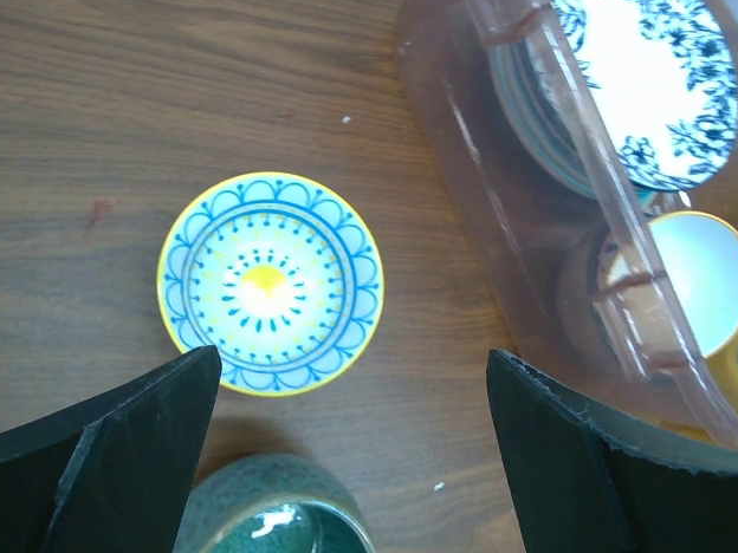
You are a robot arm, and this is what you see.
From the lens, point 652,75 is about 37.1 centimeters away.
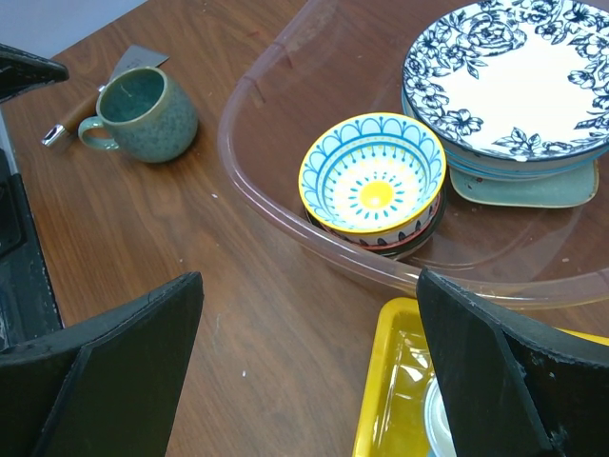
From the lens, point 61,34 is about 65.9 centimeters away.
